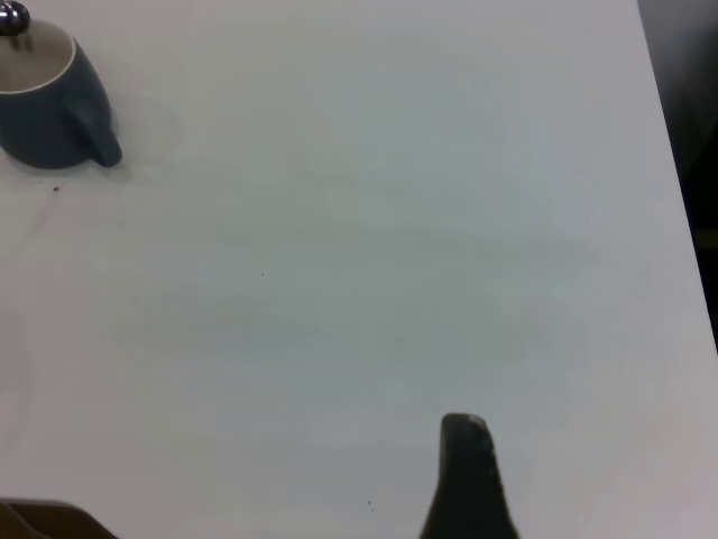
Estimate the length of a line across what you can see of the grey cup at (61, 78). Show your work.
Real size ≈ 10.9 cm
Edges: (61, 29), (61, 167)
Size in the image = 167 − 29 = 138 px
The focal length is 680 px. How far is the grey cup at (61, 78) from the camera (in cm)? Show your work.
Distance = focal length × real size ÷ size in the image = 680 × 10.9 ÷ 138 = 53.7 cm
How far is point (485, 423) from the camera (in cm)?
47.3
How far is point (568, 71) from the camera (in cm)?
63.2
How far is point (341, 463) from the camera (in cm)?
45.8
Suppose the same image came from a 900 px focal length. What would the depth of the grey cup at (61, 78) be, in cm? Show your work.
Distance = focal length × real size ÷ size in the image = 900 × 10.9 ÷ 138 = 71.1 cm
